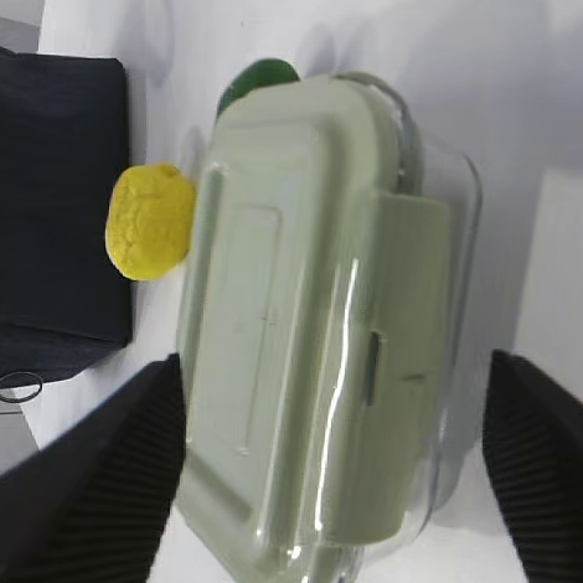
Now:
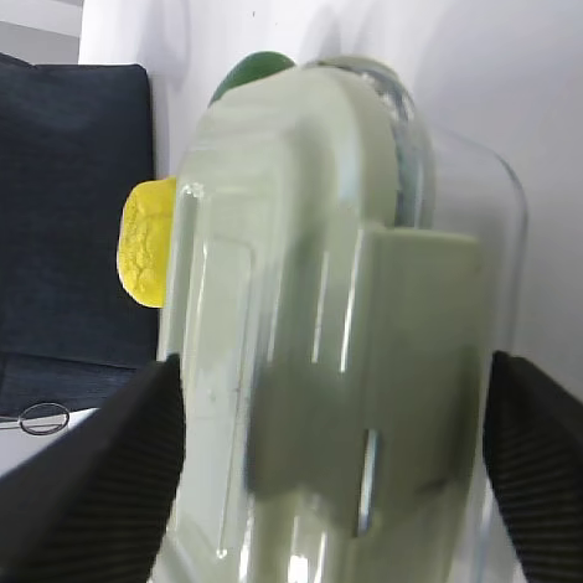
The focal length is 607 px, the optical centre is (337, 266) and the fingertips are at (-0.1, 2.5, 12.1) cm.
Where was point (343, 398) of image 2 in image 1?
[360, 311]
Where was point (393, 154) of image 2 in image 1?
[396, 144]
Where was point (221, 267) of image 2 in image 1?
[248, 228]
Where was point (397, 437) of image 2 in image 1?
[396, 340]
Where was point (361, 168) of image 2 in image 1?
[376, 152]
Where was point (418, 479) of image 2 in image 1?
[407, 371]
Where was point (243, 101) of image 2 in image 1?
[271, 100]
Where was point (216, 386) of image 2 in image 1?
[243, 316]
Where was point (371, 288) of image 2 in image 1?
[381, 235]
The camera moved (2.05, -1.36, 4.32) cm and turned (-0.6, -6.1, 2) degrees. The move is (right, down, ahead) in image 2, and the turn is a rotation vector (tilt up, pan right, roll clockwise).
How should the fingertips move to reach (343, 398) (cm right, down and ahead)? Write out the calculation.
Match in image 1: (360, 311)
Lens distortion: small
Without the rotation = (360, 311) rotated by (0.6, 6.1, -2) degrees = (427, 303)
Parallax in y = 303 − 398 = -95 px
Pixels from centre = 303 − 266 = 37 px
Depth = (focal length × move down − pixels from centre × move ahead) ÷ parallax = (607 × (-1.36) − 37 × 4.32) ÷ (-95) = (-825.52 − 159.84) ÷ (-95) = -985.36 ÷ (-95) = 10.4 cm
Right of the camera = (x − centre x) × depth ÷ focal length = (343 − 337) × 10.4 ÷ 607 = 0.1 cm
Down from the camera = (y − centre y) × depth ÷ focal length = (398 − 266) × 10.4 ÷ 607 = 2.3 cm
Offset = (right, down, depth) − fingertips = (0.1, 2.3, 10.4) − (-0.1, 2.5, 12.1) = (0.2, -0.2, -1.7) cm
If I closed now, would that point be between the fingertips? yes
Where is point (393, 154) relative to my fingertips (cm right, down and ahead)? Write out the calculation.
Match in image 1: (396, 144)
Lens distortion: small
Without the rotation = (396, 144) rotated by (0.6, 6.1, -2) degrees = (458, 132)
Parallax in x = 458 − 393 = 65 px
Pixels from centre = 458 − 337 = 121 px
Depth = (focal length × move right − pixels from centre × move ahead) ÷ parallax = (607 × 2.05 − 121 × 4.32) ÷ 65 = (1244.35 − 522.72) ÷ 65 = 721.63 ÷ 65 = 11.1 cm
Right of the camera = (x − centre x) × depth ÷ focal length = (393 − 337) × 11.1 ÷ 607 = 1.0 cm
Down from the camera = (y − centre y) × depth ÷ focal length = (154 − 266) × 11.1 ÷ 607 = -2.0 cm
Offset = (right, down, depth) − fingertips = (1.0, -2.0, 11.1) − (-0.1, 2.5, 12.1) = (1.1, -4.5, -1.0) cm
If I closed now, would that point be between the fingertips? no
